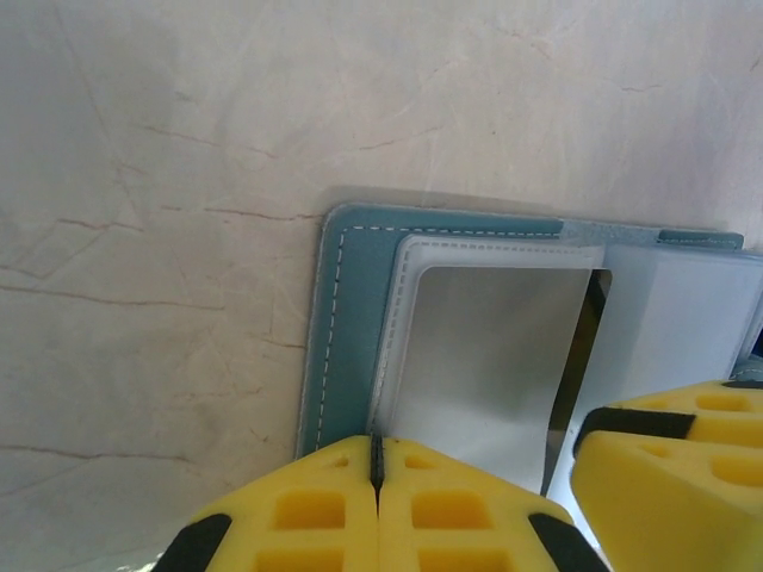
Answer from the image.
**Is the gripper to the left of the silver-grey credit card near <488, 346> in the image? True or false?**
True.

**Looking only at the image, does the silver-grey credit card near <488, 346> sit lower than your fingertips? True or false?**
False.

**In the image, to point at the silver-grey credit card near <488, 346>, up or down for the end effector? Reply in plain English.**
Up, toward the silver-grey credit card near <488, 346>.

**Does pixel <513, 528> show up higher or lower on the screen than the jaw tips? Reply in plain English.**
Pixel <513, 528> is lower in the picture.

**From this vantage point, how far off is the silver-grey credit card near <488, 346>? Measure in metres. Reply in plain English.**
0.104m, roughly.

